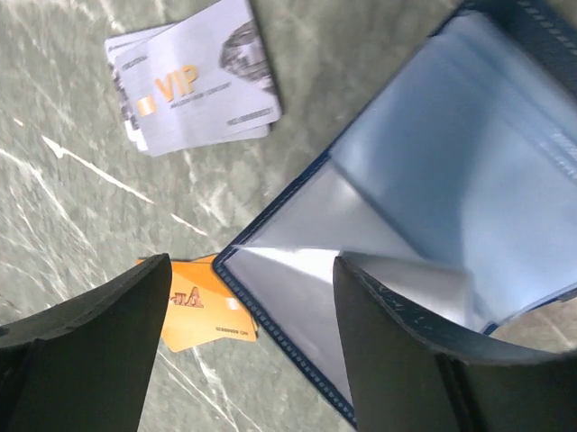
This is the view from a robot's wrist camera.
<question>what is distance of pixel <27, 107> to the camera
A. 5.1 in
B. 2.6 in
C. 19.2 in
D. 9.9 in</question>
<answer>D</answer>
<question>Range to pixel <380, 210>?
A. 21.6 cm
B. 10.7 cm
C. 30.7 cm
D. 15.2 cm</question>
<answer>D</answer>
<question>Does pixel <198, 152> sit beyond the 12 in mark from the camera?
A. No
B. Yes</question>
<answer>A</answer>
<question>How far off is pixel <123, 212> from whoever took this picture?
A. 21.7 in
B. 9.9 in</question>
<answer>B</answer>
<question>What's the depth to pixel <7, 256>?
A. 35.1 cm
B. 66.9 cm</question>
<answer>A</answer>
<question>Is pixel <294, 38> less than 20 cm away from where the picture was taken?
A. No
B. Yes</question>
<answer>B</answer>
